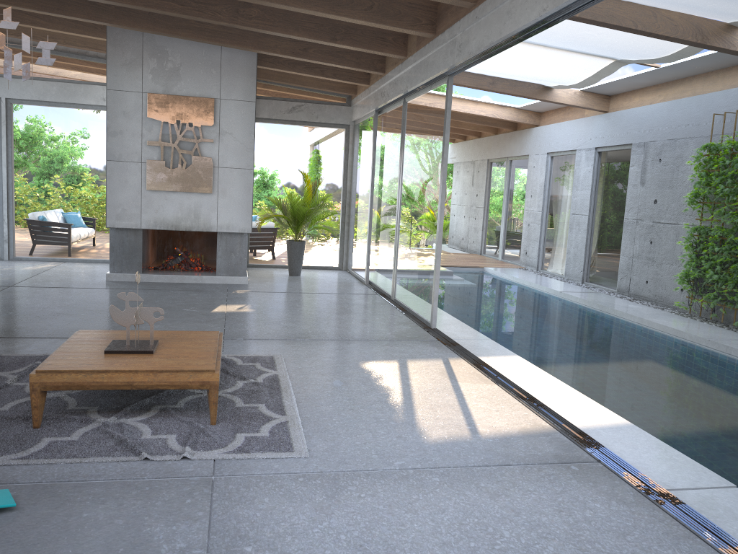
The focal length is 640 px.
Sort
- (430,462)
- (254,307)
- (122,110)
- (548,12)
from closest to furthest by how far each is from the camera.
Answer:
(430,462), (548,12), (254,307), (122,110)

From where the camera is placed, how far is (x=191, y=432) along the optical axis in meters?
3.73

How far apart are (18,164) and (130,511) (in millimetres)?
9687

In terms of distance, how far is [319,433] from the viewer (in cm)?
385

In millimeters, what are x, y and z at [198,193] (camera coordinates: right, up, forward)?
(-2479, 1211, 9294)

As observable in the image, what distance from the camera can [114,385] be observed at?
371cm

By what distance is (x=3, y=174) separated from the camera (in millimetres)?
10625

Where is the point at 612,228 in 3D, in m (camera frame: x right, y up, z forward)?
(4.20, 0.84, 11.04)

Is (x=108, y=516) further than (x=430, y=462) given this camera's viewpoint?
No

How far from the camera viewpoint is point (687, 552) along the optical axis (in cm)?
274

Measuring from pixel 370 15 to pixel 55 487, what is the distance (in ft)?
17.5

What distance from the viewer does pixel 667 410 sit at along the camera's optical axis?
486 centimetres

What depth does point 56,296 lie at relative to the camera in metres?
7.77

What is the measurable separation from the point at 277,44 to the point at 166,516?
7212 millimetres

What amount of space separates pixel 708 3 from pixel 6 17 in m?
6.07

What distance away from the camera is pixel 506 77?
10.5m

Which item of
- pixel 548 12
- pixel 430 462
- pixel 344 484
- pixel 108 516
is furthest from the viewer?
pixel 548 12

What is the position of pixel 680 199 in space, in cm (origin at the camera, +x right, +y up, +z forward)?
(451, 112, 926)

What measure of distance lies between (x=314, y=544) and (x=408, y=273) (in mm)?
5667

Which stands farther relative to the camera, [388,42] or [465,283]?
[465,283]

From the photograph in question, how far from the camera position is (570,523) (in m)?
2.94

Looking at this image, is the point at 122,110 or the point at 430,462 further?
the point at 122,110

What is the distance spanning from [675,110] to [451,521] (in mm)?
8503
